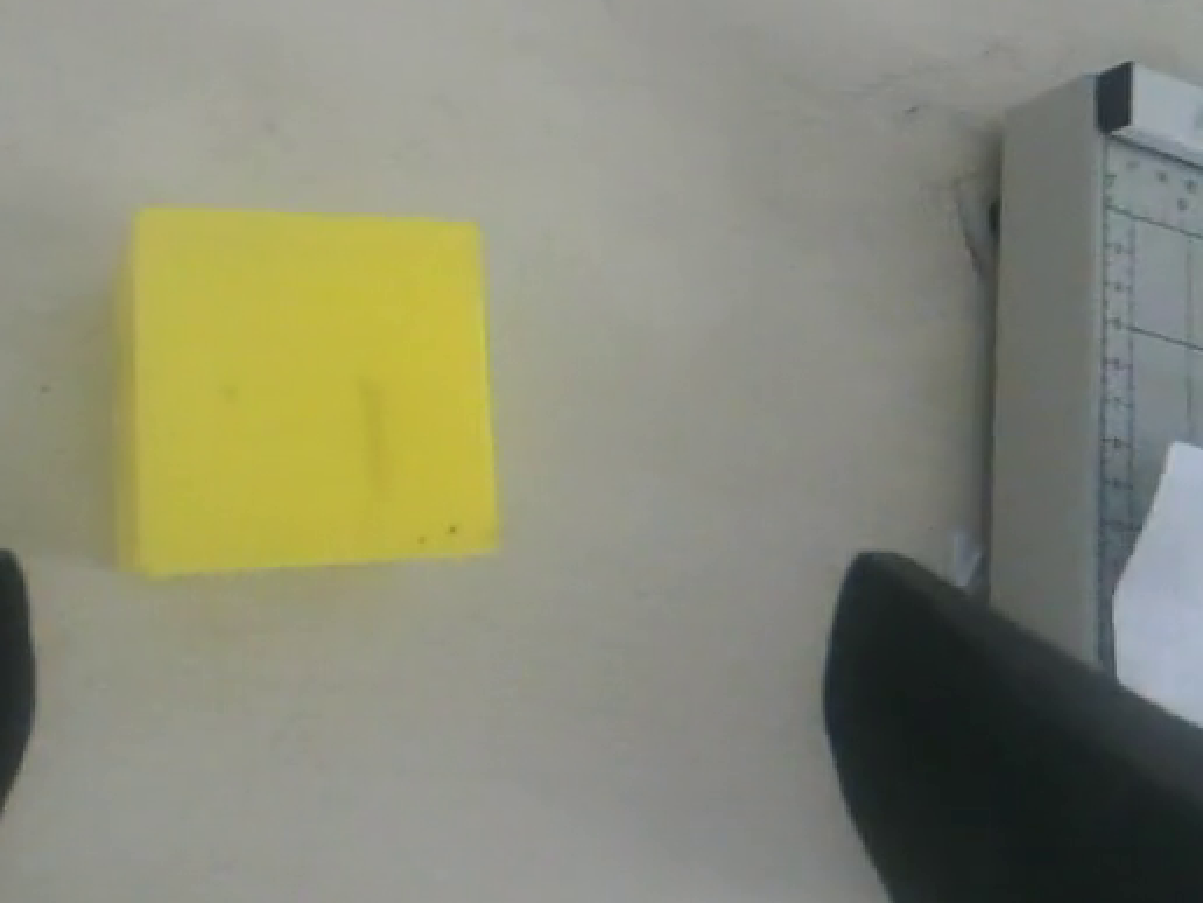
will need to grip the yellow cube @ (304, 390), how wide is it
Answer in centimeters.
6.0
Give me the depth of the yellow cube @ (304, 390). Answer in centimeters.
18.6
